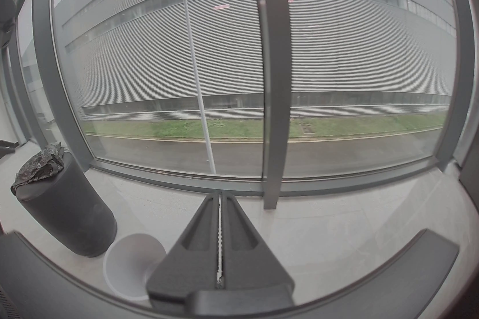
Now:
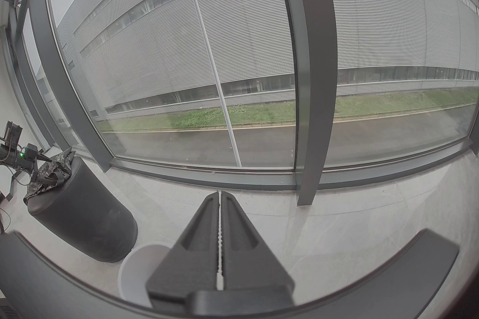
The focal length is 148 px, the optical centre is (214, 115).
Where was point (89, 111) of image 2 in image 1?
[74, 108]
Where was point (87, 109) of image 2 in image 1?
[72, 105]
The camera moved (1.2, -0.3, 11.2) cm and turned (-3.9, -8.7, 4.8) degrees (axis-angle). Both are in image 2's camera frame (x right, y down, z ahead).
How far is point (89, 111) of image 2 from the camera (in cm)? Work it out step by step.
Match in image 1: (74, 108)
Lens distortion: too large to triangulate
Depth by eye ≈ 93.0 cm
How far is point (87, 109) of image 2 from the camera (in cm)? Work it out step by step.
Match in image 1: (72, 105)
Lens distortion: too large to triangulate
Depth by eye ≈ 92.3 cm
